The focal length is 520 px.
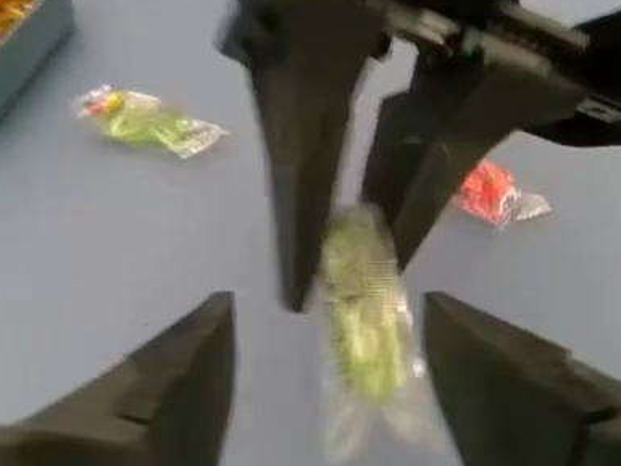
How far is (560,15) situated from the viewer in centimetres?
34.8

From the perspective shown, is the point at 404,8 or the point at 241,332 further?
the point at 241,332

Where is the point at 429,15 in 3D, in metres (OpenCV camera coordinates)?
(0.030, -0.055, 0.133)

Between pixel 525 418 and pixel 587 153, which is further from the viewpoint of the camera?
pixel 587 153

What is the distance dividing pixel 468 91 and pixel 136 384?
98mm

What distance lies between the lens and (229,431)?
0.183 metres

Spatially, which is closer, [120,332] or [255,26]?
[255,26]

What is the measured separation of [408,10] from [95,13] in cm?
28.2

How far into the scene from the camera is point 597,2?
0.358 metres

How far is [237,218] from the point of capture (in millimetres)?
240

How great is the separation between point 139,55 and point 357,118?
14.0 cm

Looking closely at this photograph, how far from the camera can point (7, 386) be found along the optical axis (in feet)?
0.621

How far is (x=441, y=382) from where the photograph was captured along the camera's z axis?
9.6 cm

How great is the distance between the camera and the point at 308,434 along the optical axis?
18.4cm

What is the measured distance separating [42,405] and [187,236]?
89 millimetres

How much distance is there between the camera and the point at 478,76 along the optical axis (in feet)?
0.404

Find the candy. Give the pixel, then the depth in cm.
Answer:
(366, 326), 12.2 cm

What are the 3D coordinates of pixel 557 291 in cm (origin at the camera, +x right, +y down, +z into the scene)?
(10.2, 2.4, 22.3)
